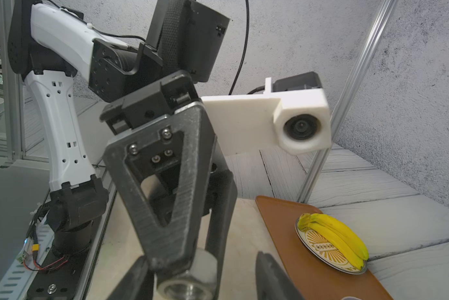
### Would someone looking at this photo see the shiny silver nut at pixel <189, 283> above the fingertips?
no

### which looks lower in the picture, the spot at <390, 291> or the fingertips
the spot at <390, 291>

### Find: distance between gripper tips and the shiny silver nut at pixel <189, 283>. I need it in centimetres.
1.3 cm

